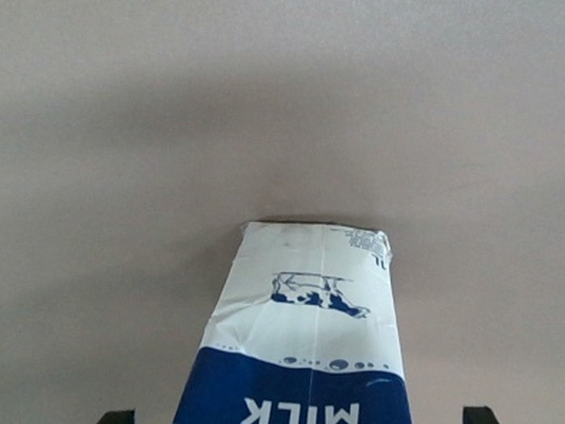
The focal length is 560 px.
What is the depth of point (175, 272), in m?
0.290
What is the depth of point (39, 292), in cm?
29.0
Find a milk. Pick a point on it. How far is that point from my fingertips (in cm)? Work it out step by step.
Where the fingertips would meet: pixel (300, 417), depth ≈ 16.4 cm
Milk: pixel (305, 401), depth ≈ 17.4 cm
Forward = object depth − fingertip depth = 17.4 − 16.4 = 1.0 cm
Right of the fingertips ≈ 0.1 cm
Down from the fingertips ≈ -0.1 cm
Distance = √(forward² + right² + down²) = √(1.0² + 0.1² + (-0.1)²) = 1.0 cm
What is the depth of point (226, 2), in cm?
25.1
